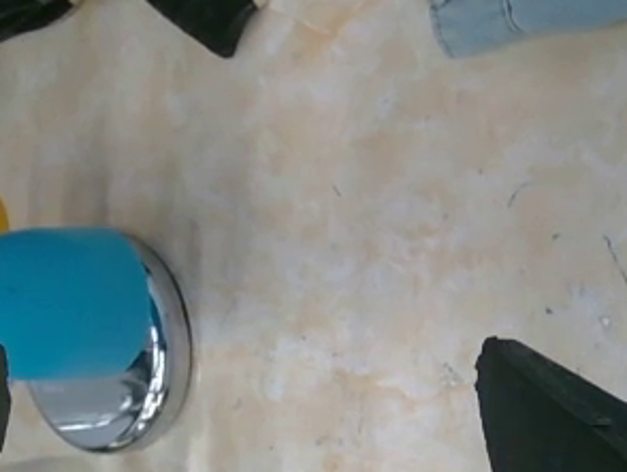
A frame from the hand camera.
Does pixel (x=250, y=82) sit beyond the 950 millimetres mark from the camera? nope
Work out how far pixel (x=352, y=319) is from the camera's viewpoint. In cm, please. 45.8 centimetres
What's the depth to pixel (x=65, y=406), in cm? 55.2 centimetres
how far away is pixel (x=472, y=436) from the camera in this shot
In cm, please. 42.1 centimetres
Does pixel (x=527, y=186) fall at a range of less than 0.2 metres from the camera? nope
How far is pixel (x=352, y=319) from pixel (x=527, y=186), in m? 0.118 metres
